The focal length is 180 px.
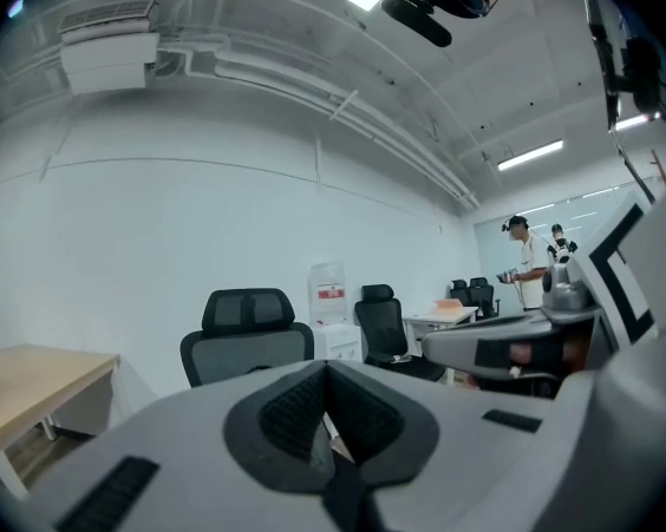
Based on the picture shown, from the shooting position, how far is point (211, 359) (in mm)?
468

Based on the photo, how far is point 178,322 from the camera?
78.5 centimetres

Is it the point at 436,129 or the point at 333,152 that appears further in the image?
the point at 436,129

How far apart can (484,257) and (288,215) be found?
3840 mm

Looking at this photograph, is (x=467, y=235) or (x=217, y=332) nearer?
(x=217, y=332)

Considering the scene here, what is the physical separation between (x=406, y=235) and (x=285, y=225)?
146.9 cm

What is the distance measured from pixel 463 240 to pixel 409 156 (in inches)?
97.30

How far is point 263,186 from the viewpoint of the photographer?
1200 mm

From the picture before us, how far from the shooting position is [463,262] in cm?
310.7

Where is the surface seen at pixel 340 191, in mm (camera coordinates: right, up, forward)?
(74, 687, 1587)

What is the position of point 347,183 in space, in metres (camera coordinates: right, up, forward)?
(0.148, 0.805, 1.659)

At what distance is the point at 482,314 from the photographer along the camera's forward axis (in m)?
2.33

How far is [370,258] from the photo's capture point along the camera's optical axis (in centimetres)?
164.9

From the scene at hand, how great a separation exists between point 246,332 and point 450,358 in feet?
2.05

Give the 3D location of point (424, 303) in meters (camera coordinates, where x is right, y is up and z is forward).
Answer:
(1.150, -0.463, 2.085)

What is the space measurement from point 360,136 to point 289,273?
1.93m

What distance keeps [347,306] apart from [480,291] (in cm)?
236.9

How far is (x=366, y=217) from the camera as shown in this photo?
1.72 metres

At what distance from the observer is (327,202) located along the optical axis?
4.875ft

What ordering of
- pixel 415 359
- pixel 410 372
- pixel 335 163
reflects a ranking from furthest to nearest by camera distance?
pixel 335 163, pixel 415 359, pixel 410 372

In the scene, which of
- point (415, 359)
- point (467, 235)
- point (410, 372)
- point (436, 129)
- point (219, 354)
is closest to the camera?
point (219, 354)

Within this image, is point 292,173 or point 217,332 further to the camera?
point 292,173

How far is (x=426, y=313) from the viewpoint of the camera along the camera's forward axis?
1.78 metres
